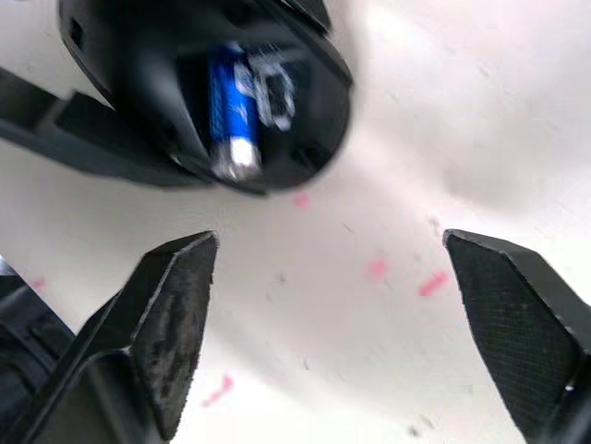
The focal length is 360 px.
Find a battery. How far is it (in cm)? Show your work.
Location: (235, 122)
Endpoints: (230, 44), (237, 180)
Span in the image = sqrt((237 - 230)**2 + (180 - 44)**2) = 136 px
Real span ~ 4.0 cm
Distance = focal length * real span / span in the image = 360 * 4.0 / 136 = 10.6 cm
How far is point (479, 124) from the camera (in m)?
0.110
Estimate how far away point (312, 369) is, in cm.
14.2
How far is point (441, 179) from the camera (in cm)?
11.6
